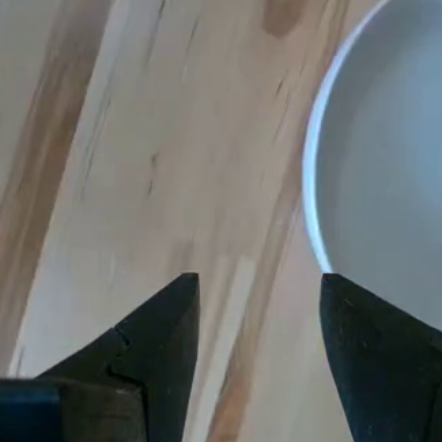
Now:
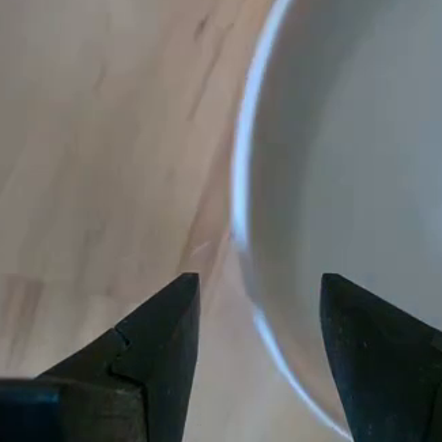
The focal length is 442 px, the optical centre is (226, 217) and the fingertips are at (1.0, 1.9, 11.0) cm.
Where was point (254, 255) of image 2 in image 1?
[319, 231]
